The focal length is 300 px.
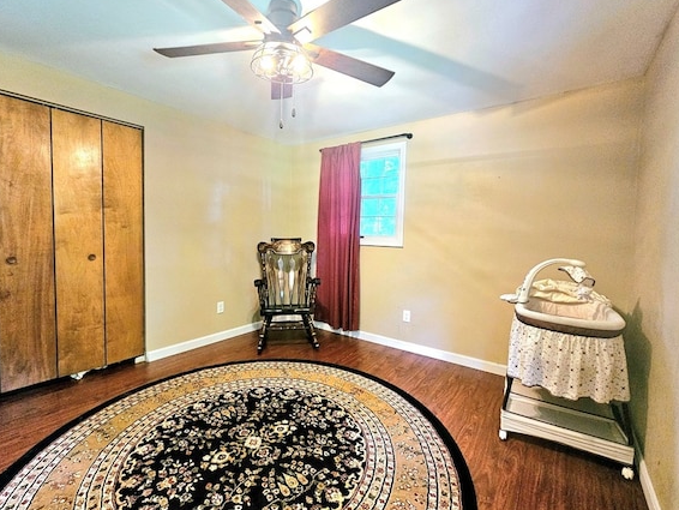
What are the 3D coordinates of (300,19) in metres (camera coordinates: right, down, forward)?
(-0.17, -0.97, 1.22)

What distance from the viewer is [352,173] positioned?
326cm

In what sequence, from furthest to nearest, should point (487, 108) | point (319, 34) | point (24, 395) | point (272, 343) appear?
point (272, 343)
point (487, 108)
point (24, 395)
point (319, 34)

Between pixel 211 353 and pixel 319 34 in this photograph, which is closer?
pixel 319 34

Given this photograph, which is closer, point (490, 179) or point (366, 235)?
point (490, 179)

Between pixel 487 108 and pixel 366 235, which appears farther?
pixel 366 235

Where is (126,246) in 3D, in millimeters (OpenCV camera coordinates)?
(-1803, -72, 2460)

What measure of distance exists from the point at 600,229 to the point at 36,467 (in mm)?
3599

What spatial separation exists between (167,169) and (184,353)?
1718 mm

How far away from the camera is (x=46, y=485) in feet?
4.25

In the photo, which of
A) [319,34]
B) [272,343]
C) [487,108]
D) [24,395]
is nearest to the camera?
[319,34]

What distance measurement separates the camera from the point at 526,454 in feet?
5.44

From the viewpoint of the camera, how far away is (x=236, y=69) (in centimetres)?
199

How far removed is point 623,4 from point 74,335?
151 inches

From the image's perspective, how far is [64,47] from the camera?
1.77 meters

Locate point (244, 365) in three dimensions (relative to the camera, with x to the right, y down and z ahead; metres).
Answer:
(-0.83, 0.95, 2.56)

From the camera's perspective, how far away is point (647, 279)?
5.77ft

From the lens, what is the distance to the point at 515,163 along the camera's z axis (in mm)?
2487

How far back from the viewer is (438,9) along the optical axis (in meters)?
1.45

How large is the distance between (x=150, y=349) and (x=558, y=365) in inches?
118

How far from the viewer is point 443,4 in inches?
55.9

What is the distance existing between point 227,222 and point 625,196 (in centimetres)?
333

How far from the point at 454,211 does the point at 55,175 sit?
10.4ft
